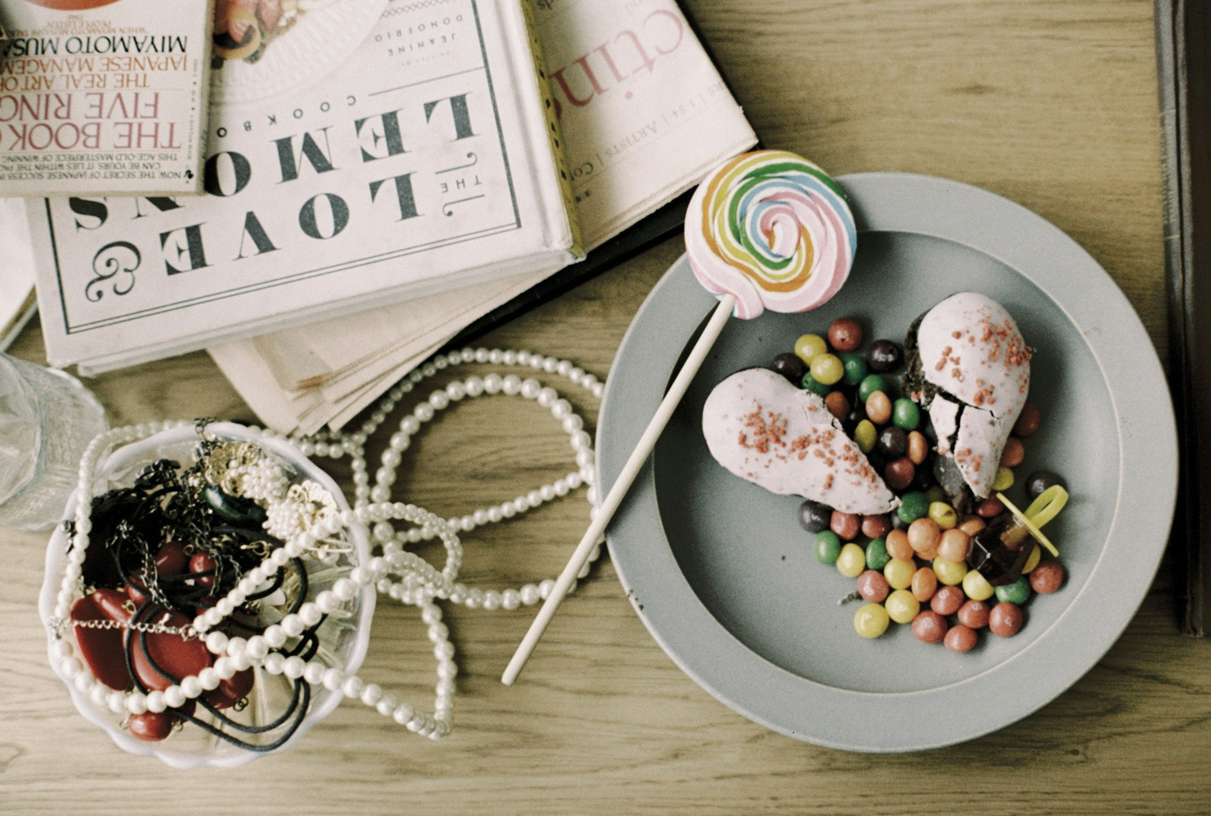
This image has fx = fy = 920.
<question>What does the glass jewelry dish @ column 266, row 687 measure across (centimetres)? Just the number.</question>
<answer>13.8</answer>
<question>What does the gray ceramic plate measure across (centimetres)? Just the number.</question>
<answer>23.8</answer>
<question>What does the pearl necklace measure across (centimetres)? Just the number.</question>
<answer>13.4</answer>
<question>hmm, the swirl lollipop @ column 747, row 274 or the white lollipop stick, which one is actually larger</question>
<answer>swirl lollipop</answer>
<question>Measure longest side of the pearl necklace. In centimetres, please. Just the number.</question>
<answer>24.9</answer>
